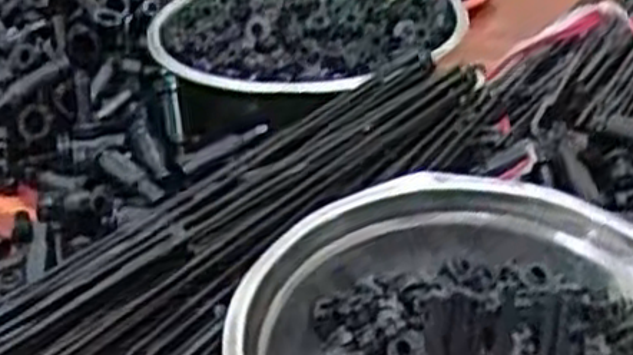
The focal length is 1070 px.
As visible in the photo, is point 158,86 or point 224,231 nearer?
point 224,231

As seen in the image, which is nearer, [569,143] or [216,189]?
[216,189]

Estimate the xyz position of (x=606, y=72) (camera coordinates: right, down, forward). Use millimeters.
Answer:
(200, -73, 750)

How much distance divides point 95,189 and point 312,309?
7.44 inches

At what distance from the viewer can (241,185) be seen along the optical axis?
0.60 meters

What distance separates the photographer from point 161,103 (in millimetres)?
711

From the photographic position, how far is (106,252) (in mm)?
563

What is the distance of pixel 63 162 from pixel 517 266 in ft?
1.07

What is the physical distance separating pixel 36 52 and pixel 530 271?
0.40 metres

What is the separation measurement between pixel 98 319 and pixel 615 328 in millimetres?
246

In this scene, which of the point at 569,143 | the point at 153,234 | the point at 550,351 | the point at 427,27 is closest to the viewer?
the point at 550,351

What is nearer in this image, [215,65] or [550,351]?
[550,351]

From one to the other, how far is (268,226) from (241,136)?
0.14 meters

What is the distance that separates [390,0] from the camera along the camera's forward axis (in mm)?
822

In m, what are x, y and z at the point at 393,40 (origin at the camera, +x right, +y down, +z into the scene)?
(0.054, -0.096, 0.756)

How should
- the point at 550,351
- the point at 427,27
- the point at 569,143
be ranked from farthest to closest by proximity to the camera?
the point at 427,27
the point at 569,143
the point at 550,351

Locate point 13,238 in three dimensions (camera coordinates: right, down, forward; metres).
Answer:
(-0.187, 0.038, 0.653)

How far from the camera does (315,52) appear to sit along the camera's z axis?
74.2 centimetres

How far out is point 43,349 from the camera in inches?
19.98

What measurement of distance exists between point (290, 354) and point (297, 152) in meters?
0.14

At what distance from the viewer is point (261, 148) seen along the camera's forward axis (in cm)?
63.8

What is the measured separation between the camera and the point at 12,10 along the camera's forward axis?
0.82 meters

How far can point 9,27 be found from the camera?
81.0 cm
